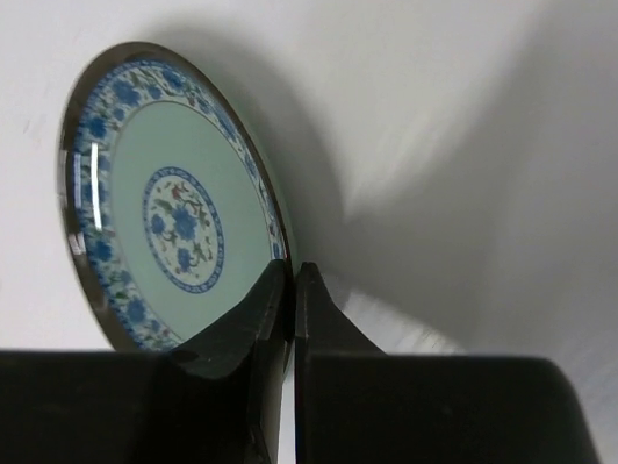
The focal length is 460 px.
1. Is pixel (516,235) at less than 20 cm from the camera?
Yep
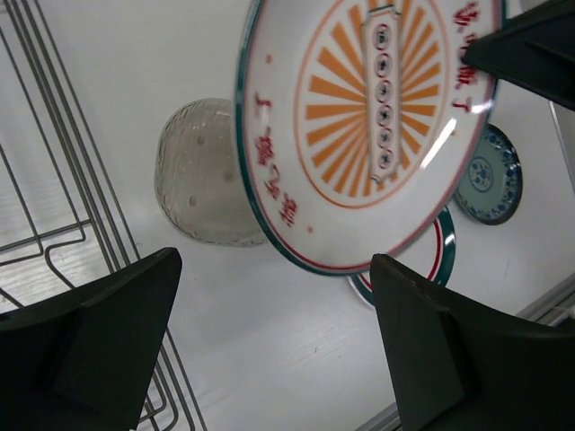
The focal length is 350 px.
2. Is pixel (28,18) at less than 24 cm from the camera?
Nope
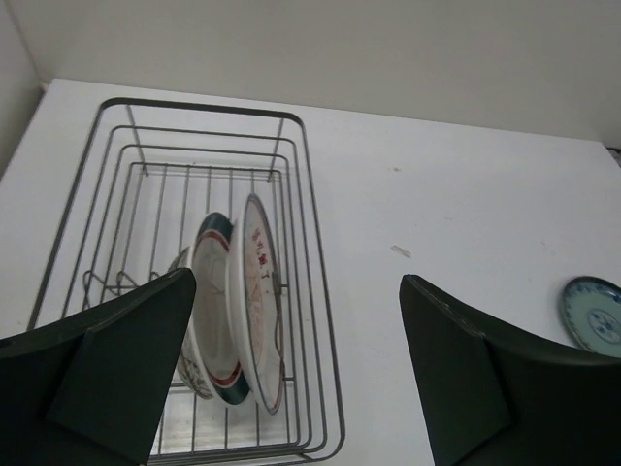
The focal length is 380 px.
3. Is pixel (432,289) at less than 6 cm from the camera?
Nope
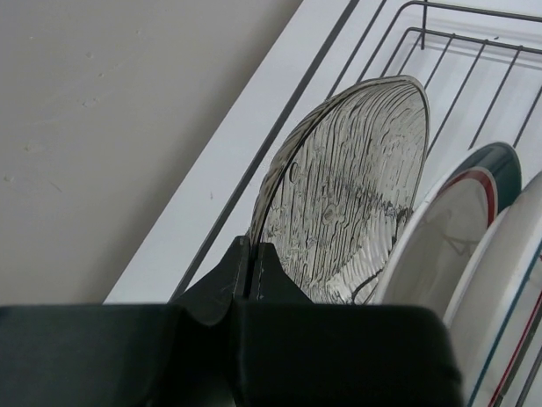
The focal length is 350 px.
4. Is pixel (372,273) at less than 40 cm from the camera?
Yep
